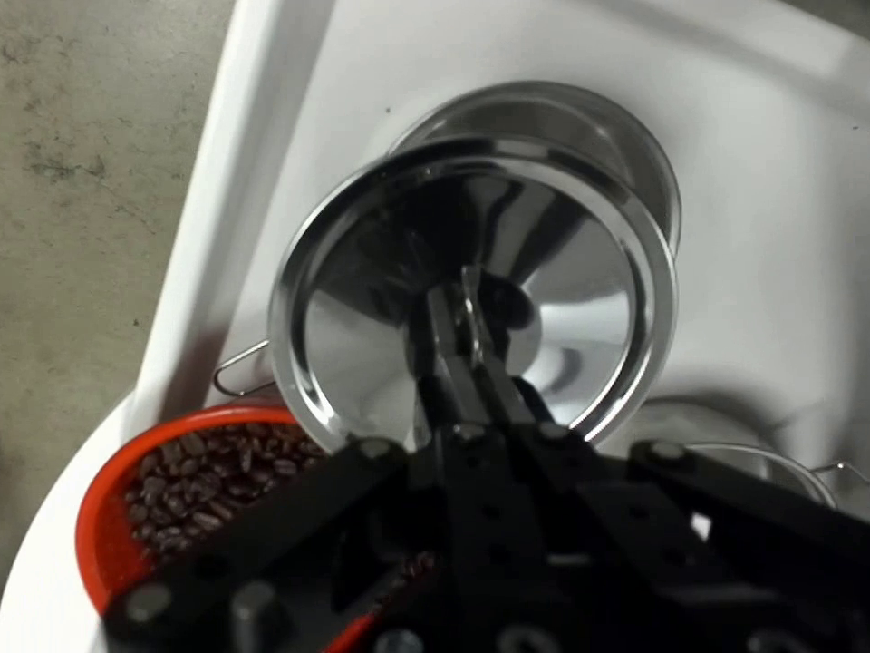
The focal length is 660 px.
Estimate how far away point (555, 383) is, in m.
0.190
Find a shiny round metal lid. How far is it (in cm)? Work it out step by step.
Pixel: (504, 205)
Endpoints: (272, 299), (673, 281)
Size in pixels = √((673 - 272)² + (299 - 281)²) = 401 px
Physical size ≈ 10.9 cm
Depth = focal length · physical size / size in pixels = 660 · 10.9 / 401 = 17.9 cm
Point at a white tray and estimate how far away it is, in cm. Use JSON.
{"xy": [778, 105], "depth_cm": 20.7}
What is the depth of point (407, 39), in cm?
21.1
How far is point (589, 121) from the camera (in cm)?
21.1
